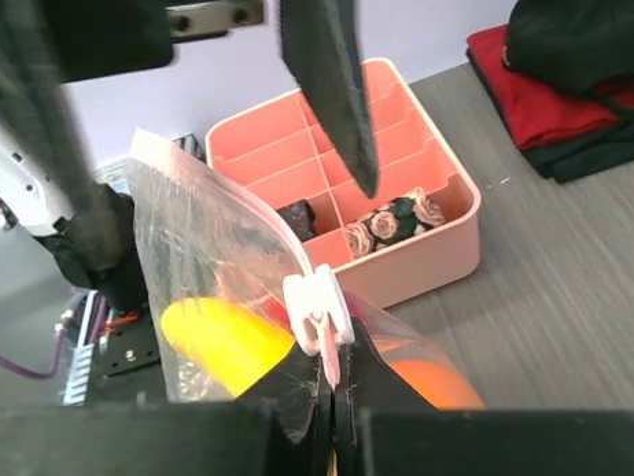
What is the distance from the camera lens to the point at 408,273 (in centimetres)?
45.6

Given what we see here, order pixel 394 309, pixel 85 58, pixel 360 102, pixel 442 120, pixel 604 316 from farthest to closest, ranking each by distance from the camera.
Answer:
pixel 442 120 → pixel 394 309 → pixel 604 316 → pixel 85 58 → pixel 360 102

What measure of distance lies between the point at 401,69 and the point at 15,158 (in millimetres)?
528

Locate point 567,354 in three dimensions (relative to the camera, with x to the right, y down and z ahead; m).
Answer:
(0.196, 0.091, 0.406)

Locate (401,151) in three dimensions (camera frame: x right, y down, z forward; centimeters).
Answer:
(8.8, -9.0, 56.1)

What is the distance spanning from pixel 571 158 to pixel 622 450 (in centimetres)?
55.4

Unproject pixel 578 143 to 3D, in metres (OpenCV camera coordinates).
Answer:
(0.263, -0.095, 0.528)

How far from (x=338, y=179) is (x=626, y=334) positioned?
0.307 meters

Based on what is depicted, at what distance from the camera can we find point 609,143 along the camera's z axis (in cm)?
52.0

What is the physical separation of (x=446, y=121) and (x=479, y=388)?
355 millimetres

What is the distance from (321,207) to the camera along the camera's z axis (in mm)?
531

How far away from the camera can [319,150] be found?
612mm

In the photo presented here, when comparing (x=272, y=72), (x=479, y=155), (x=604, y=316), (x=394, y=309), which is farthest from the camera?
(x=272, y=72)

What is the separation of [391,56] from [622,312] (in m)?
0.499

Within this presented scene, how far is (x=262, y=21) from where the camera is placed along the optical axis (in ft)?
0.652

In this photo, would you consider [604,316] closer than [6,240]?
Yes

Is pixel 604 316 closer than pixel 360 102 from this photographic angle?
No

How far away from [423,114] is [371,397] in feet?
1.585

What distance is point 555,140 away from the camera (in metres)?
0.536

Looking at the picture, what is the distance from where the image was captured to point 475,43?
0.693 m

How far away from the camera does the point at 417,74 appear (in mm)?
794

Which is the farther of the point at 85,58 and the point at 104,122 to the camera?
the point at 104,122

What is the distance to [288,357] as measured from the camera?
10.7 centimetres
